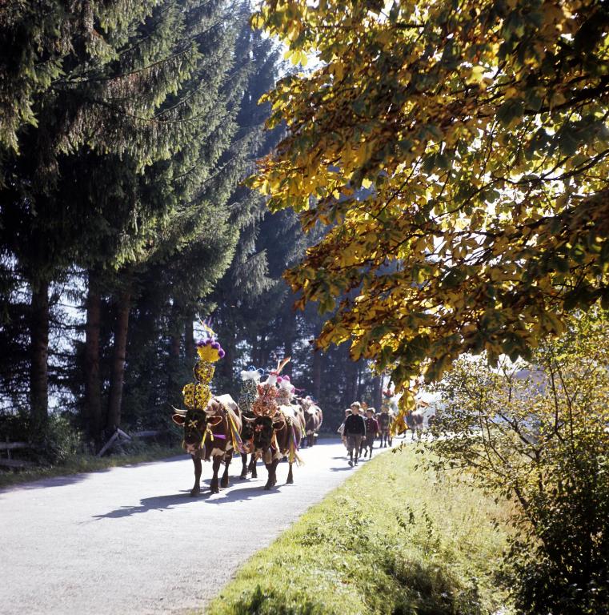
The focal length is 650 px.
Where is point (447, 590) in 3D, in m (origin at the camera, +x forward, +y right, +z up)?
(8.16, 1.80, -3.56)

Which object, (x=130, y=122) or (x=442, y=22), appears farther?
(x=130, y=122)

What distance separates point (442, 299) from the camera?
17.7 feet

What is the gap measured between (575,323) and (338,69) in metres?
4.70

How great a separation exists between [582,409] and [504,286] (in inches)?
171

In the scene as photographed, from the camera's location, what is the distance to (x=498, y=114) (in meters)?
4.29

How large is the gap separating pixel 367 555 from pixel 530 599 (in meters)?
1.97

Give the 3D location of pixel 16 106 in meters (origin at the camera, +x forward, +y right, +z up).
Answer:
(10.20, -4.53, 3.17)

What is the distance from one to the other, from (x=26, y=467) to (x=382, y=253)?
515 inches

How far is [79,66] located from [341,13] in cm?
929

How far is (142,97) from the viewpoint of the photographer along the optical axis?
1314cm

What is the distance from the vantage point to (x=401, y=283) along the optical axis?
538cm

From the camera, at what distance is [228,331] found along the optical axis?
116 feet

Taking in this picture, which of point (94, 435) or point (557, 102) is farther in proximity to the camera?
point (94, 435)

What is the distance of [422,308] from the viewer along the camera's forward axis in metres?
5.48

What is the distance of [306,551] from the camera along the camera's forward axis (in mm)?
7715

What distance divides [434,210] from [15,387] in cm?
1817

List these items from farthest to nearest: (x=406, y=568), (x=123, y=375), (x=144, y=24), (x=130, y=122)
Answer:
(x=123, y=375) → (x=144, y=24) → (x=130, y=122) → (x=406, y=568)

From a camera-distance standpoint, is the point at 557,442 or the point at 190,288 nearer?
the point at 557,442

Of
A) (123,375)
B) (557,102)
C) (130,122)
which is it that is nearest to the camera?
(557,102)

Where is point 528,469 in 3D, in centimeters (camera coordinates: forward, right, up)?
(919, 318, -230)

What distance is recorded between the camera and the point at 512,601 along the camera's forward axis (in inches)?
333

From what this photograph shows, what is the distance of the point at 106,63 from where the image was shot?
47.5 ft
